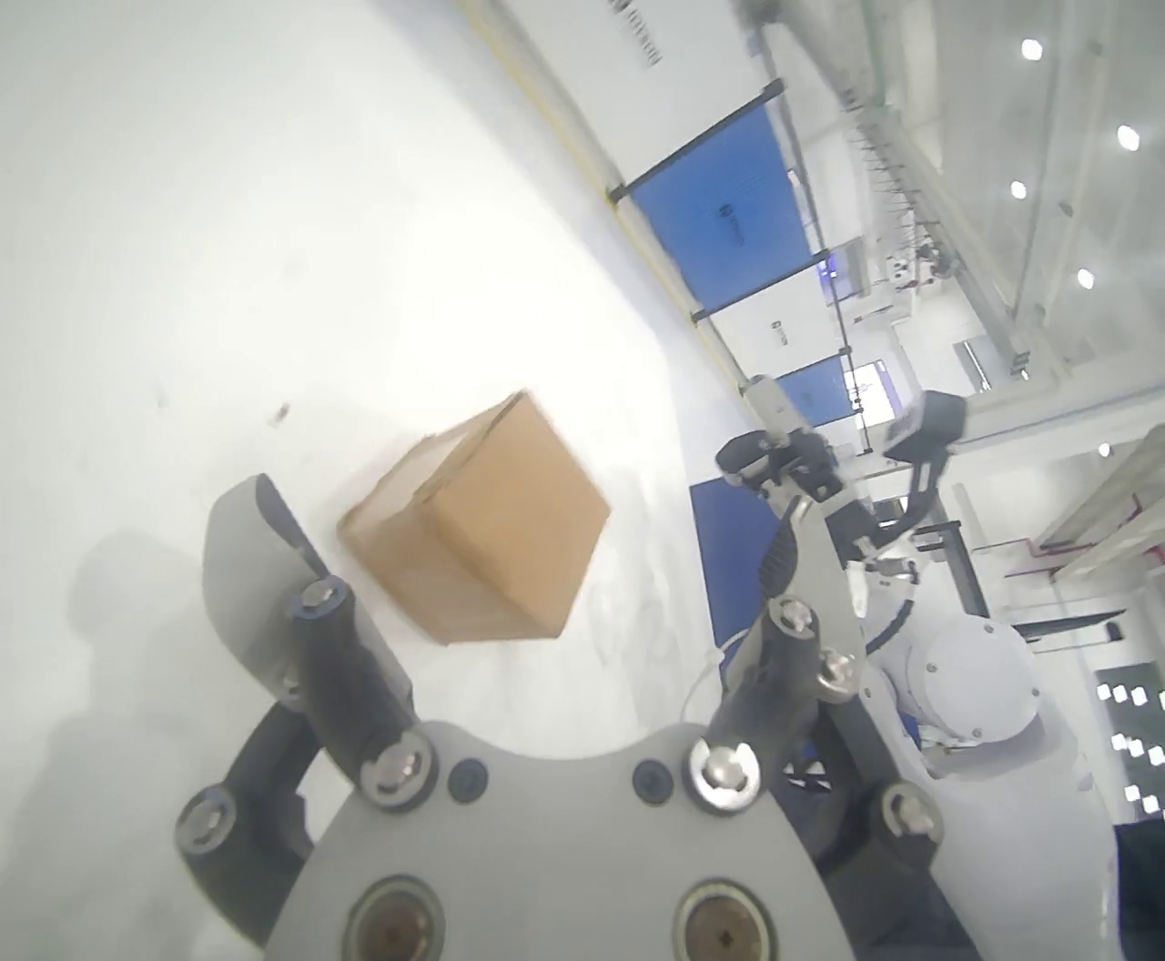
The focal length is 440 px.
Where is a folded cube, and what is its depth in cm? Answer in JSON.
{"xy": [483, 526], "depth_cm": 16.0}
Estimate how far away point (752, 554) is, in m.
0.640
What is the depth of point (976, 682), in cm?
25.0
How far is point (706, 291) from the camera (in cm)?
374.5
